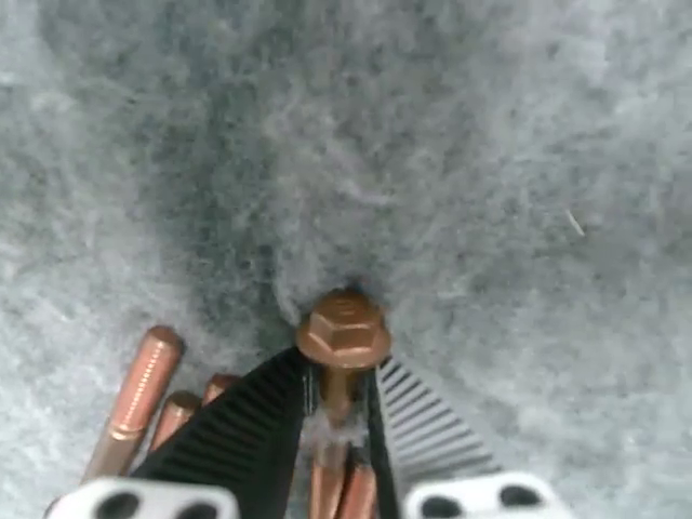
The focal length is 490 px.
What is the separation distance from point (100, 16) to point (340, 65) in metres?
0.04

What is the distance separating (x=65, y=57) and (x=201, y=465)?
0.08 m

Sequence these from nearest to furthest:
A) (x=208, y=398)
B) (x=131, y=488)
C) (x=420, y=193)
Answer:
(x=131, y=488), (x=420, y=193), (x=208, y=398)

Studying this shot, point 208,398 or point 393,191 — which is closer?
point 393,191

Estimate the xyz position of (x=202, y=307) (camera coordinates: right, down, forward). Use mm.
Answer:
(-33, 11, 111)

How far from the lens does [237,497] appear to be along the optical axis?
0.08 m

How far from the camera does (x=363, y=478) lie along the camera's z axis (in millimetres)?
120

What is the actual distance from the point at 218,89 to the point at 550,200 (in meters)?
0.07

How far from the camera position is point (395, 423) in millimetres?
94

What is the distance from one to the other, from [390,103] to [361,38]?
0.01m

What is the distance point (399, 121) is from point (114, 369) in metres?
0.09

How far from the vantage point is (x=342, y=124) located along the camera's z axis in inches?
3.64

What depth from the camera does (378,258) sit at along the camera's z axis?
0.337 ft

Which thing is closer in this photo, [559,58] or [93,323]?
[559,58]

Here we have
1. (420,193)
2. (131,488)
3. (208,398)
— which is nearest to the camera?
(131,488)

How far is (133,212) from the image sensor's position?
0.336ft

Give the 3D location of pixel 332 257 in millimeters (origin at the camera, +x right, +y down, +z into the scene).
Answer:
(-3, 0, 104)

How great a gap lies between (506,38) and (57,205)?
9.4cm

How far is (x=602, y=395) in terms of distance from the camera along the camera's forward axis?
11.0 cm

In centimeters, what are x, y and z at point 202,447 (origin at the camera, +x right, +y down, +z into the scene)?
(-2.6, 3.4, 8.8)

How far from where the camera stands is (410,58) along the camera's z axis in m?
0.09

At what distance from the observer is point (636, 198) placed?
93 mm
